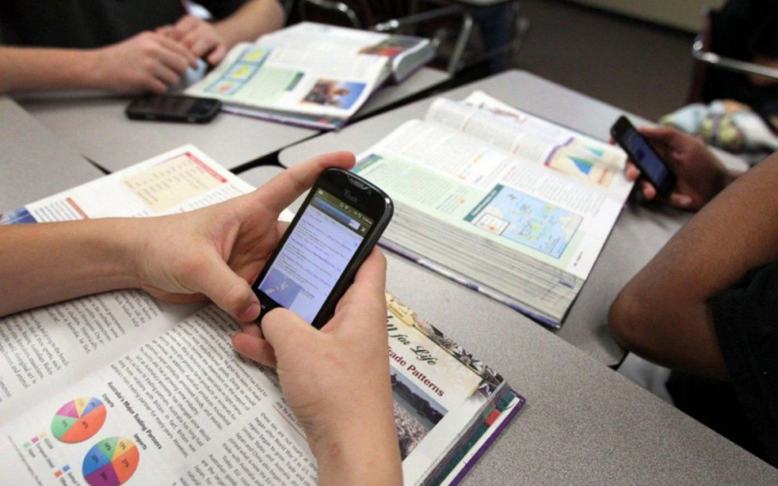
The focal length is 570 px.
### Can you estimate how wide the black smartphone at (324, 247) actually is? (Unit: centimetres) Just the number.
5.9

### How far is the open textbook at (498, 201) from where the picture was taken? (Unit: centimetres) Just the number.
57.6

### How far does the camera sit from the black smartphone at (324, 247)? (Unit: centimetres) Just the number.
42.5

